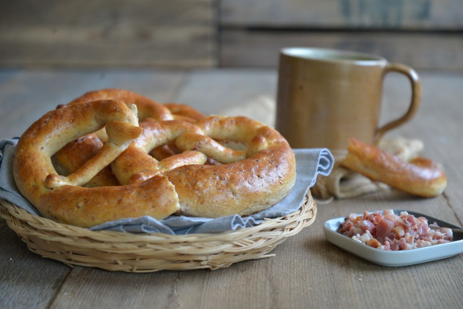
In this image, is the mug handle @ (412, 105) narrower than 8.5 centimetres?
Yes
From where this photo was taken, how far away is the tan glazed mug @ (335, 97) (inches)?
23.1 inches
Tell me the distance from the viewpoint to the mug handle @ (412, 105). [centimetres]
59.8 centimetres
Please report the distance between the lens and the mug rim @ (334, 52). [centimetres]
64.6 centimetres
